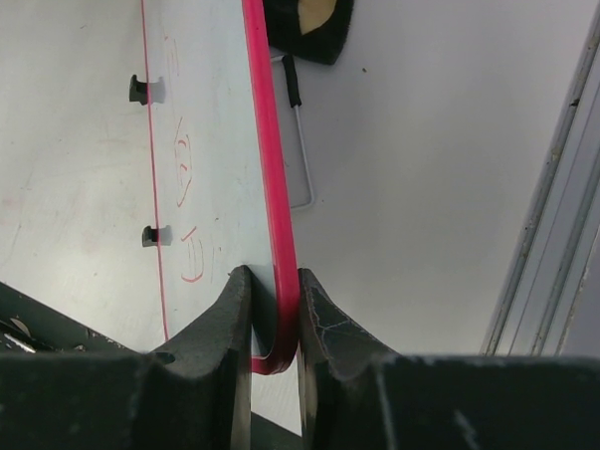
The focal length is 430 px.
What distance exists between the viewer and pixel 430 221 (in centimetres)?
36.9

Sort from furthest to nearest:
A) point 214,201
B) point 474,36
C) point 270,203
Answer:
1. point 474,36
2. point 214,201
3. point 270,203

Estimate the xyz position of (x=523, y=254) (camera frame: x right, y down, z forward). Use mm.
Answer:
(179, 24, 352)

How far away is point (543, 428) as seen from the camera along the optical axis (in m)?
0.032

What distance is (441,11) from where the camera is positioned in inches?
15.52

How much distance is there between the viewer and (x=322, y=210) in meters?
0.392

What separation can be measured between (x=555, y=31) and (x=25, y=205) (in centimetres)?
55.5

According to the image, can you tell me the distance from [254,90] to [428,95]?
0.941 ft

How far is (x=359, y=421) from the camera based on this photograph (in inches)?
1.76

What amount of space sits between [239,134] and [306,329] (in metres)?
0.085

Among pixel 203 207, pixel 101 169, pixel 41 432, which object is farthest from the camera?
pixel 101 169

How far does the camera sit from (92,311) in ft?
1.417

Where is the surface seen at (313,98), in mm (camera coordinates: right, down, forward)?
(13, -121, 411)

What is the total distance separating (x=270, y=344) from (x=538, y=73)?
0.358 metres

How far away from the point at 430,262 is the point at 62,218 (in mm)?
382

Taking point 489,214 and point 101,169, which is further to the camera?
point 101,169

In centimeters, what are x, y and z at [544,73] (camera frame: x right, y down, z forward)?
(20.4, -12.7, 36.6)

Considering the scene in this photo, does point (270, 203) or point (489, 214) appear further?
point (489, 214)

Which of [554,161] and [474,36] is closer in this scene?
[554,161]

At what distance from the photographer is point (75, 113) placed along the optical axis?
473mm

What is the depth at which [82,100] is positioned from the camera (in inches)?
18.61

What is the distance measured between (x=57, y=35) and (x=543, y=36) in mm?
514

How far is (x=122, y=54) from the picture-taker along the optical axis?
468 mm
